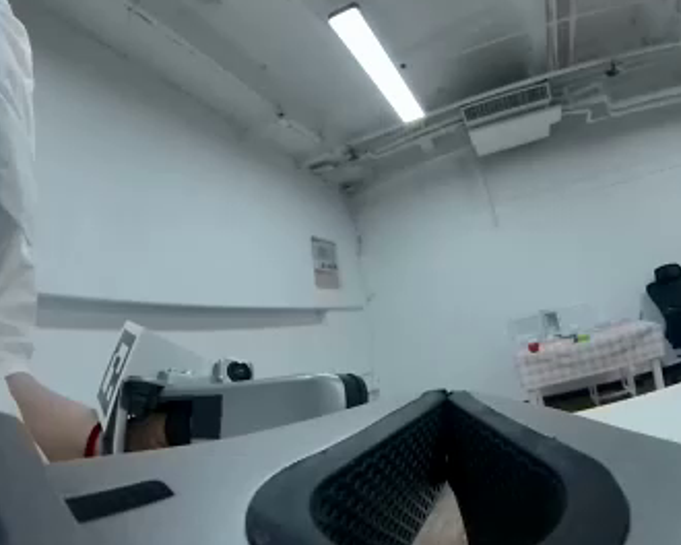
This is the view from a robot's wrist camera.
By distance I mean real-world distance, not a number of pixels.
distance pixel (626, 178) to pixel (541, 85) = 139 cm.
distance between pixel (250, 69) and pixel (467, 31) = 177 cm.
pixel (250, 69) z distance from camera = 218 cm.
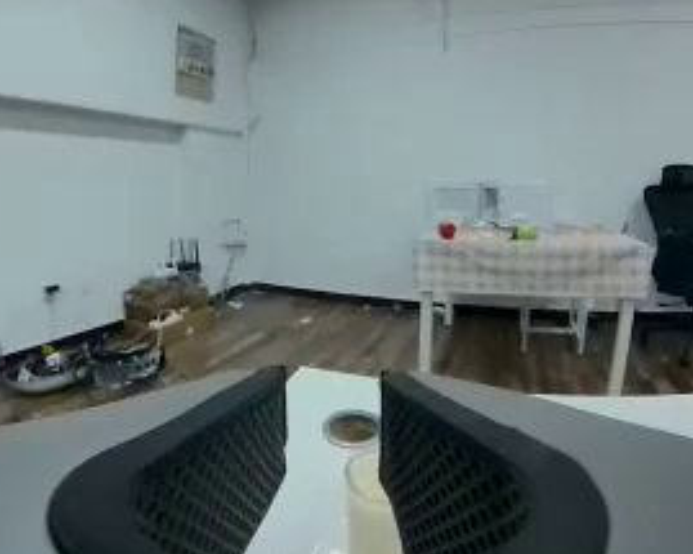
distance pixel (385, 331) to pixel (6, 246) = 227 cm.
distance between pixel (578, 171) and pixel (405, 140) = 122 cm.
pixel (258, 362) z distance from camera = 218 cm.
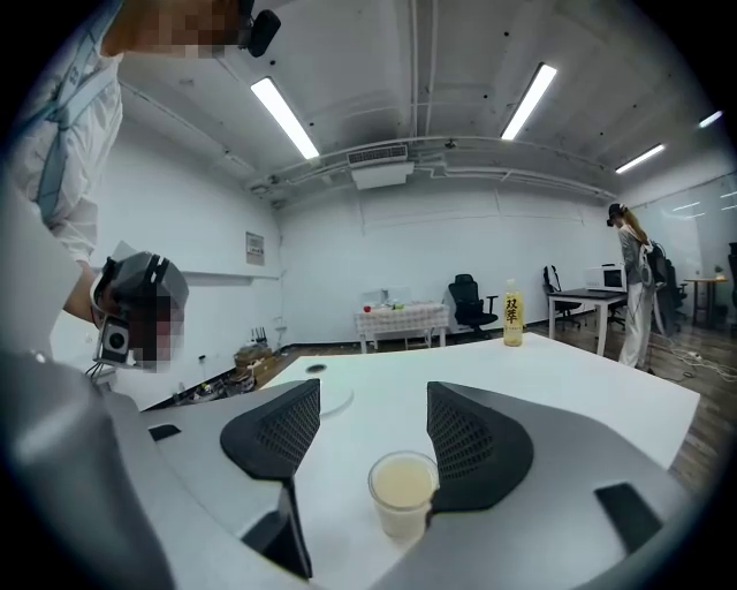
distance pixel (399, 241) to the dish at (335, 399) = 280 cm.
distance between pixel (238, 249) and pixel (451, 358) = 292 cm.
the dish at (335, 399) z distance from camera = 33 cm.
